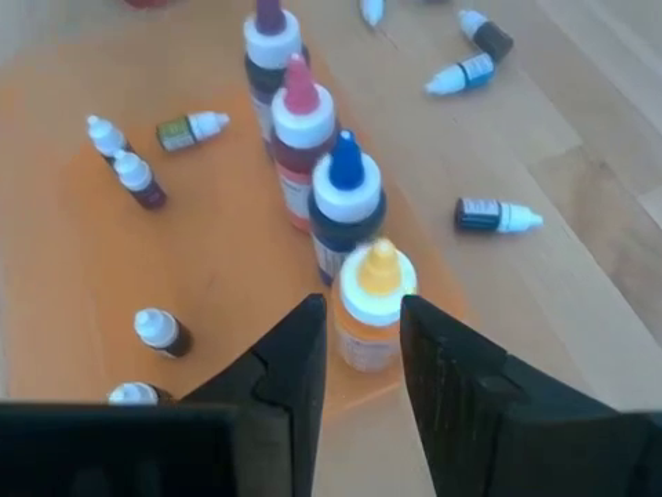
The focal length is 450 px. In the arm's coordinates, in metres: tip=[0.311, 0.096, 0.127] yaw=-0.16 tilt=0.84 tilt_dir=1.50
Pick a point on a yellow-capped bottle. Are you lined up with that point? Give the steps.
Yellow-capped bottle: at (375, 280)
Going straight down, the gripper lands at: (367, 405)
Error right in the picture ≈ 0.005 m
Error up in the picture ≈ 0.027 m
Picture right, in the arm's axes = (cos(yaw), sin(yaw)) = (cos(-0.16), sin(-0.16)) = (0.987, -0.159)
Picture up, in the arm's axes = (-sin(yaw), cos(yaw)) = (0.159, 0.987)
Move = error right × picture right + error up × picture up = 0.005 × (0.987, -0.159) + 0.027 × (0.159, 0.987) = (0.009, 0.026) m
Goal = tip + move = (0.311, 0.096) + (0.009, 0.026) = (0.320, 0.122) m
Distance to move = √(0.009² + 0.026²) = 0.028 m
Lined up (within 0.02 m)? 0.028 ≥ 0.02, so no
